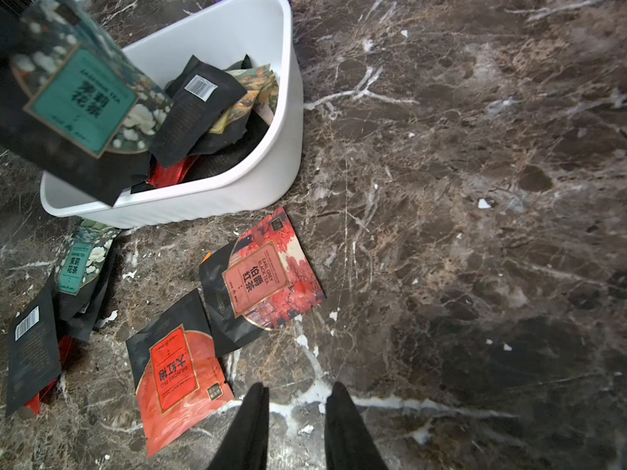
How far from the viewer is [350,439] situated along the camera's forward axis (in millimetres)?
65

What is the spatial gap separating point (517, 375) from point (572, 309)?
4.3cm

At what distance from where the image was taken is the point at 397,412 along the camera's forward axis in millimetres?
153

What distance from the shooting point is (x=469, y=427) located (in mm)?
143

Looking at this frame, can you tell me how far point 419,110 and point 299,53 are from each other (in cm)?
13.8

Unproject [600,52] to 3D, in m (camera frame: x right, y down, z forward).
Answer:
(0.179, -0.107, 0.184)

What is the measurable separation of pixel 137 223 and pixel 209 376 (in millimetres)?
146

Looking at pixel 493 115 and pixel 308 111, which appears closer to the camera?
pixel 493 115

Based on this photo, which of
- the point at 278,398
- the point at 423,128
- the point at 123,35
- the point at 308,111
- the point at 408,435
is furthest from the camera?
the point at 123,35

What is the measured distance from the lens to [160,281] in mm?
230

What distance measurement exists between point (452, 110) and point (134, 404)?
32.5cm

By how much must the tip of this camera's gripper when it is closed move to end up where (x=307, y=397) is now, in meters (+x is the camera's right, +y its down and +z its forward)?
(0.003, 0.045, 0.074)

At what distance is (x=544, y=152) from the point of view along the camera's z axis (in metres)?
0.175

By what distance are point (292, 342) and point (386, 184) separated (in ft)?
0.409

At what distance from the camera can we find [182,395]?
186 mm

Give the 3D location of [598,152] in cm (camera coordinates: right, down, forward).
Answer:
(16.3, -4.4, 16.7)

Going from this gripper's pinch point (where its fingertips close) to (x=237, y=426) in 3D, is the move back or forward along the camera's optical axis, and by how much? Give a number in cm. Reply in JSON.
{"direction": "back", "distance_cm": 2.7}

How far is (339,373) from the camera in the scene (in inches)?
6.58

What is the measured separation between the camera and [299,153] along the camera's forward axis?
20.8 cm

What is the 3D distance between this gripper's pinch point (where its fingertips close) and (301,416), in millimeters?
90

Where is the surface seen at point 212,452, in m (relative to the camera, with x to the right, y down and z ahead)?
(-0.070, 0.139, 0.173)

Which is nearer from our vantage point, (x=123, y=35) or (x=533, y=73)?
(x=533, y=73)

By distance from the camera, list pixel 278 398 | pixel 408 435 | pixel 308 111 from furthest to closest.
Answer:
pixel 308 111 → pixel 278 398 → pixel 408 435

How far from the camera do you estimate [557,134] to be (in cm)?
17.6

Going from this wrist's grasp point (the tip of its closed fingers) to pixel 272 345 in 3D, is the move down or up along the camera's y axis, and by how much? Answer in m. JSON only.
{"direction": "down", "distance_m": 0.021}

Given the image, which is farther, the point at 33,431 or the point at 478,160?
the point at 33,431

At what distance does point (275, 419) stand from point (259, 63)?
277mm
